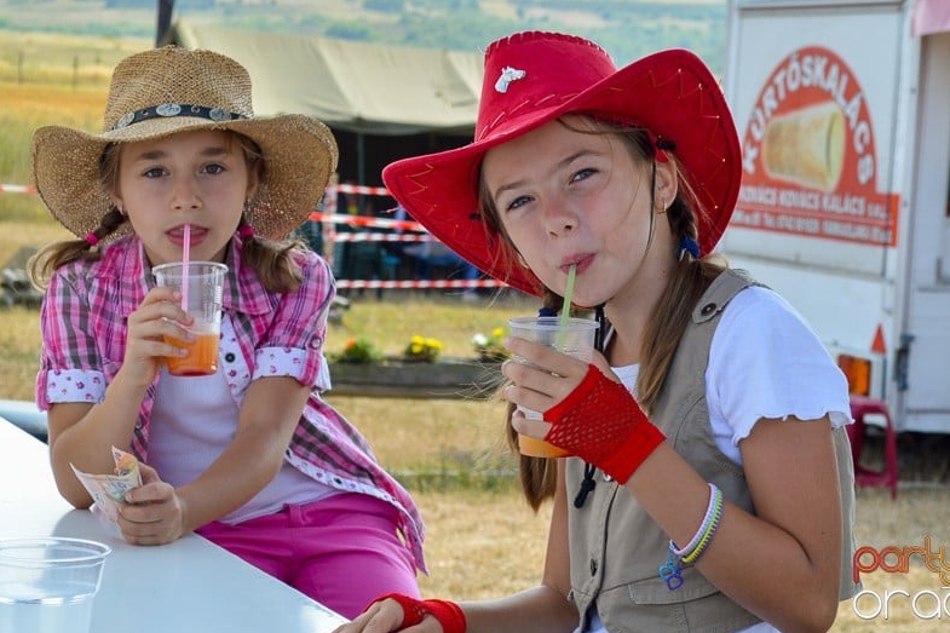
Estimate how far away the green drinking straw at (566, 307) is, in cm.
205.5
